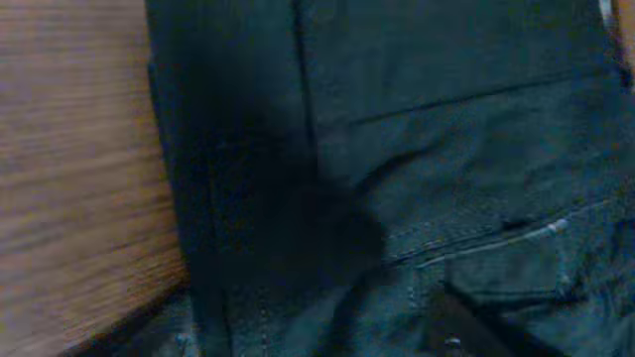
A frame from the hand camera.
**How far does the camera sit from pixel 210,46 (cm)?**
10.1 centimeters.

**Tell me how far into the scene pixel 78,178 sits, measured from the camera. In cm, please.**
8.9 centimeters.

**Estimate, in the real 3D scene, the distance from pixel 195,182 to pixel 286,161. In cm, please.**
3.2 centimeters.

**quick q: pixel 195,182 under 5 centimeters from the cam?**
No.

